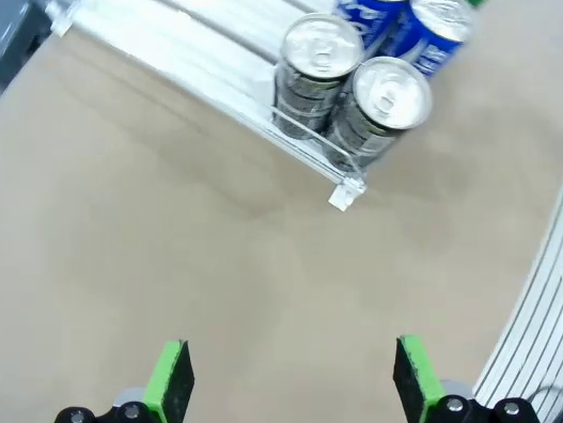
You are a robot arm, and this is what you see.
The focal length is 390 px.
Input: Given 10in, is point (221, 176) nearer the camera than that?
Output: nope
Input: Given 10in, is point (432, 144) nearer the camera than that?
Output: nope
Input: Given 20in, is point (373, 151) nearer the camera than that?
Output: yep
Input: Given 9in, is point (503, 308) nearer the camera than that?
Output: nope
